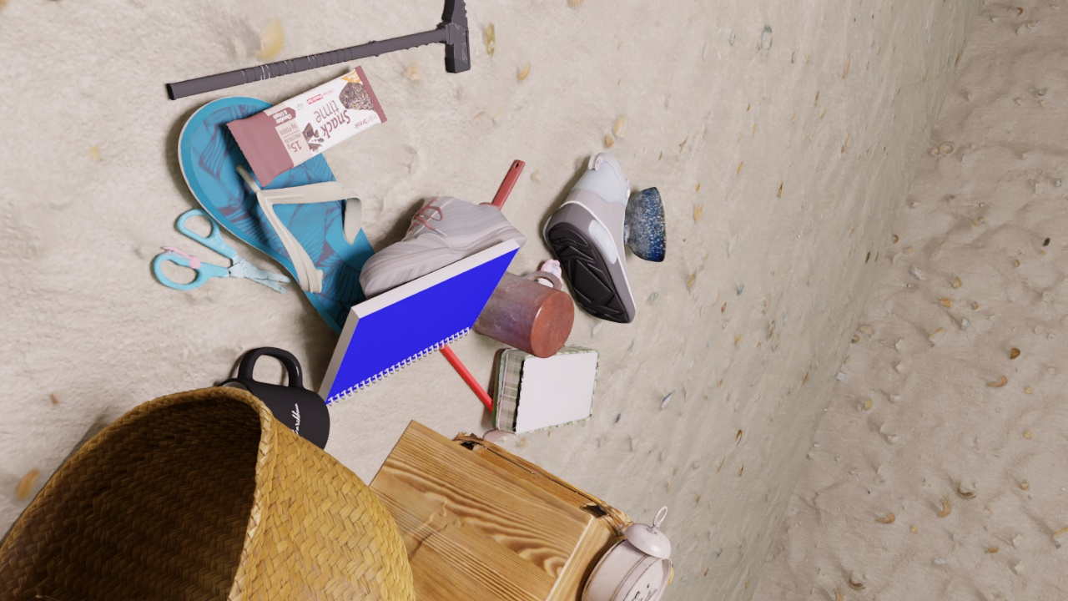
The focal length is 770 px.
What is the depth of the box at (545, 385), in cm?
109.6
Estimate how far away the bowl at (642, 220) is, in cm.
115.9
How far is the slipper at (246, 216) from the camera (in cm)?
70.5
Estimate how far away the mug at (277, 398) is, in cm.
72.0
